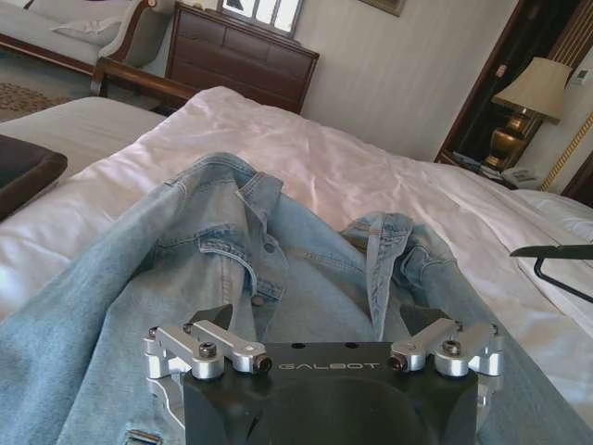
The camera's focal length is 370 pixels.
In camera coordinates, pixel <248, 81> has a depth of 306.2 centimeters.
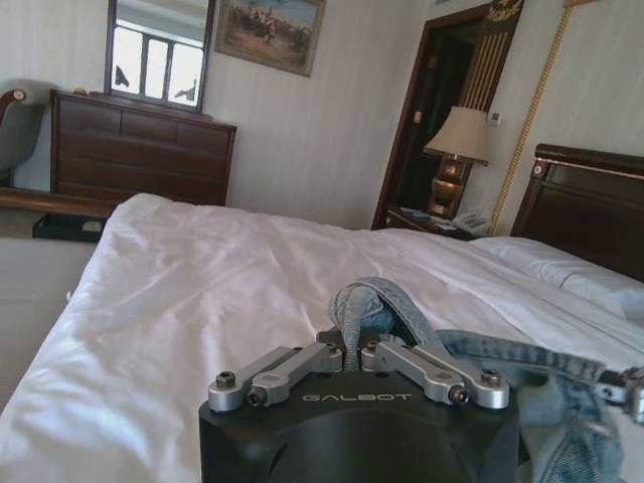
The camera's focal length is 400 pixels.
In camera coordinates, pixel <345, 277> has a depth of 116.4 centimeters.
